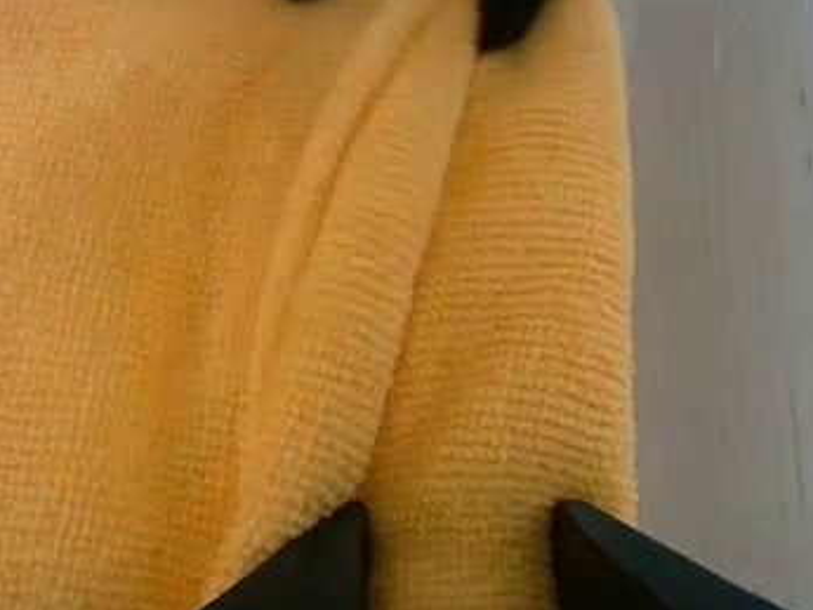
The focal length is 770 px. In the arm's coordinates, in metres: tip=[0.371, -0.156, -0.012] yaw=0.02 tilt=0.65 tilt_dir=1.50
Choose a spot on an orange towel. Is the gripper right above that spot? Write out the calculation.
Orange towel: pixel (156, 257)
Spot straight below the gripper: (452, 538)
Offset right in the picture ≈ -0.046 m
Offset up in the picture ≈ 0.046 m
Picture right, in the arm's axes = (cos(yaw), sin(yaw)) = (cos(0.02), sin(0.02)) = (1.000, 0.020)
Picture up, in the arm's axes = (-sin(yaw), cos(yaw)) = (-0.020, 1.000)
Move = offset right · picture right + offset up · picture up = -0.046 · (1.000, 0.020) + 0.046 · (-0.020, 1.000) = (-0.047, 0.045) m
Target = tip + move = (0.371, -0.156) + (-0.047, 0.045) = (0.324, -0.111) m
Distance to move = √((-0.047)² + 0.045²) = 0.065 m
Lined up (within 0.02 m)? 0.065 ≥ 0.02, so no
